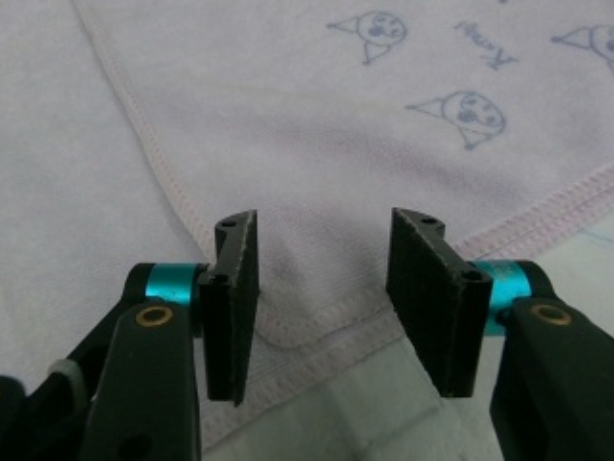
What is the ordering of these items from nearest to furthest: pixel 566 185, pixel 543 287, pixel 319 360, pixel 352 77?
pixel 543 287 < pixel 319 360 < pixel 566 185 < pixel 352 77

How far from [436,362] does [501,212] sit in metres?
0.090

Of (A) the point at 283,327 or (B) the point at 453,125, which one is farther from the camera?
(B) the point at 453,125

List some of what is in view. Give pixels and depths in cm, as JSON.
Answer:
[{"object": "towel", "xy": [307, 116], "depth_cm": 17.3}]

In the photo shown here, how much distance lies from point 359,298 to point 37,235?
4.83 inches

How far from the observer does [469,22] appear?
200mm

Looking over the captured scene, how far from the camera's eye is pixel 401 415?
0.125 m

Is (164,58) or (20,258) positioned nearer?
(20,258)

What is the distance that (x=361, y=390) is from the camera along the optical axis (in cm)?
12.8

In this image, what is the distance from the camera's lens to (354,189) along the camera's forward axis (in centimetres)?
15.9

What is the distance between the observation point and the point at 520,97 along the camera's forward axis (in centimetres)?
17.8

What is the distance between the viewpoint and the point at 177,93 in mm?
185

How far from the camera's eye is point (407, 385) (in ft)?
0.422

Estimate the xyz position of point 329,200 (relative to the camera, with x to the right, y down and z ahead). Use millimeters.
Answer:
(8, -11, 154)

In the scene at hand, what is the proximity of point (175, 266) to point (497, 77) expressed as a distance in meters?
0.165

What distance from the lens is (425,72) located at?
0.189 metres

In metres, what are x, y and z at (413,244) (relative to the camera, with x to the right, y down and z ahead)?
(0.023, 0.003, 0.092)

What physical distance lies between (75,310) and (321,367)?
0.086m
